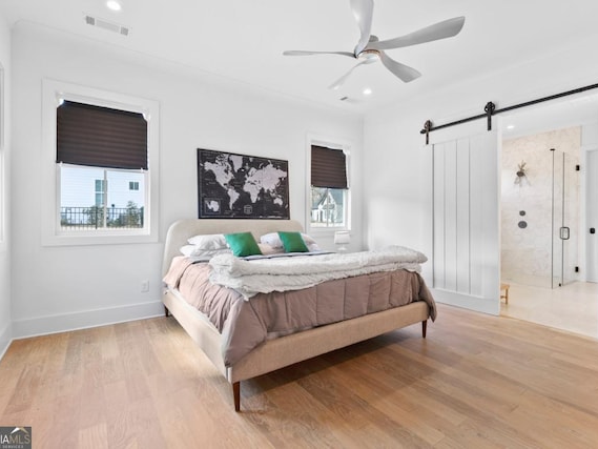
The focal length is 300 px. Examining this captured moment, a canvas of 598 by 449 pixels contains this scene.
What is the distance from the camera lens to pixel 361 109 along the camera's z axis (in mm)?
5029

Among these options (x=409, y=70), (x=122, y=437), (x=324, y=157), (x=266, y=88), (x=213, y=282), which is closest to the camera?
(x=122, y=437)

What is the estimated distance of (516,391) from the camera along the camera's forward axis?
199cm

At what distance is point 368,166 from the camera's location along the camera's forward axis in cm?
528

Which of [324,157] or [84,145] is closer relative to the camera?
[84,145]

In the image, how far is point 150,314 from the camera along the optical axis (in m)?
3.49

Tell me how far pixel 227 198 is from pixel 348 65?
2.18 meters

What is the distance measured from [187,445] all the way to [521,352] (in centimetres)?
269

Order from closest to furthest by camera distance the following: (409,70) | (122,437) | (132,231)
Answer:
(122,437) < (409,70) < (132,231)

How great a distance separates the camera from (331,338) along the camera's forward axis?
2220mm

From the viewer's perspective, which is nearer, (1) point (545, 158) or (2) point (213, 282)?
(2) point (213, 282)

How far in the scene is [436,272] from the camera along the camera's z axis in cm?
426

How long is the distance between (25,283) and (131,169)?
1.48 m

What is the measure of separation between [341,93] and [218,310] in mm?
3545

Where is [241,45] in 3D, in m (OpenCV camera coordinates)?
(-0.59, -1.83, 3.11)

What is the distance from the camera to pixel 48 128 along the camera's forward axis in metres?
2.98

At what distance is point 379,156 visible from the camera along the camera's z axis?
5.06 m

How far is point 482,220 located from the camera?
12.2 feet

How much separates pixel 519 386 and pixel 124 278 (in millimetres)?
3707

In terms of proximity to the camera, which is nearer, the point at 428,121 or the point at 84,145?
the point at 84,145

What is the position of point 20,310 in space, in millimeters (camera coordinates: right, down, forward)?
(-2618, 809, 2860)

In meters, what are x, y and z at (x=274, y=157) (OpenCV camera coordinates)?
(-0.35, -0.98, 4.42)

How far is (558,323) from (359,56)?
349 centimetres
